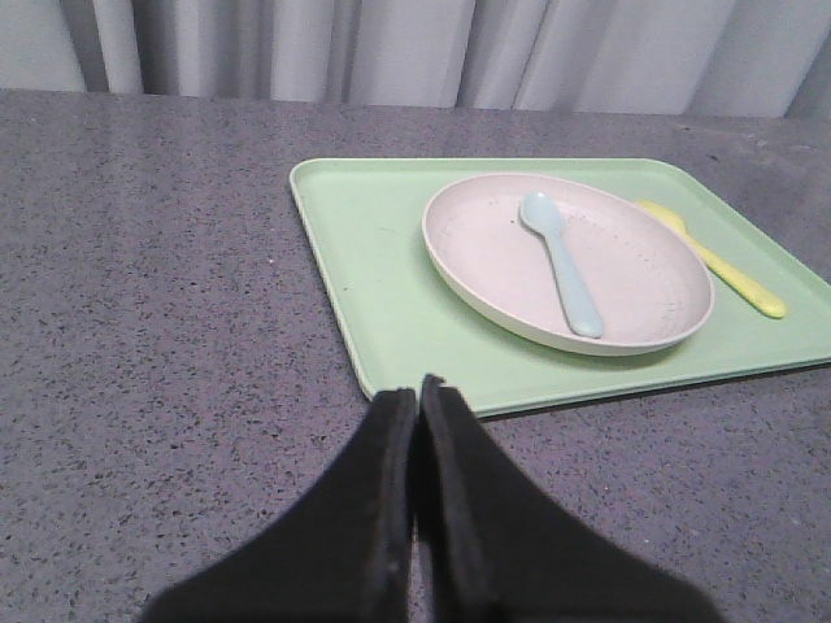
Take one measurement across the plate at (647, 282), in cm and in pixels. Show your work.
Real span ~ 19.5 cm
Edge pixels: (423, 217), (710, 313)
Span in the image = sqrt((710 - 423)**2 + (313 - 217)**2) = 303 px
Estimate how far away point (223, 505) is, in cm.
27.4
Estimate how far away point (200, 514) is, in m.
0.269
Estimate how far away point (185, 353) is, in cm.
33.8
